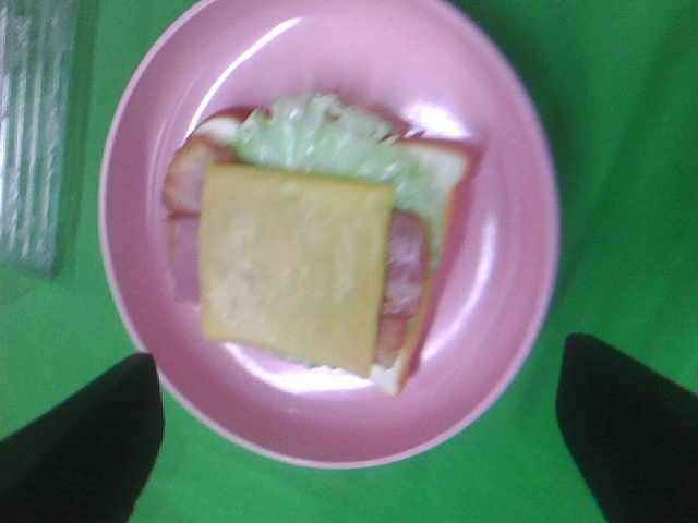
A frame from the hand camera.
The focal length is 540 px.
Distance from the end of the fingers to the cheese at (295, 245), please. Roughly is fine. approx. 117 mm
Can you tell how far the plate at (412, 59) is from the camera? Roughly is fine. approx. 227 mm
Please report the left/right offset of the plate at (412, 59) from the gripper. Roughly is fine. right: 29 mm
